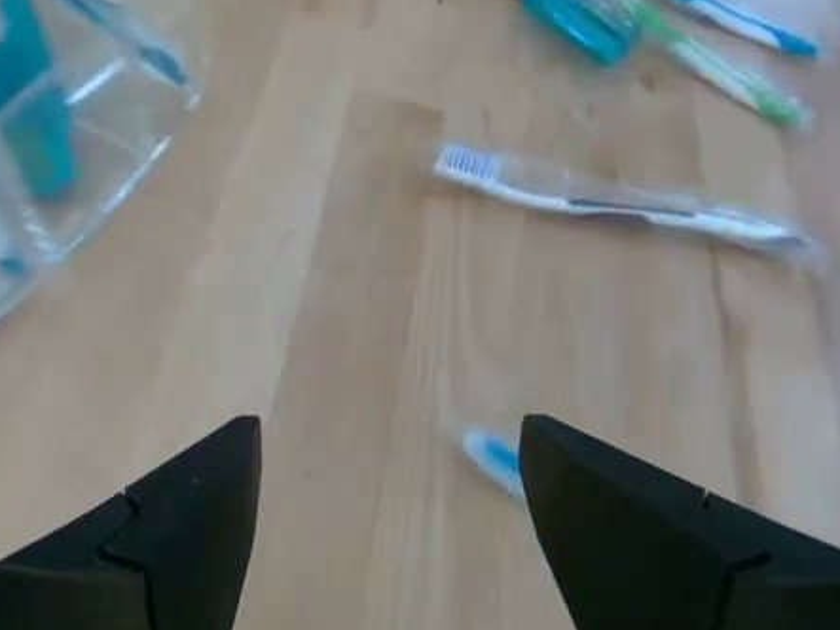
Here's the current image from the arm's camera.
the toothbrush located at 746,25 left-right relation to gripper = Right
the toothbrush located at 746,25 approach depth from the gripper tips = 0.314 m
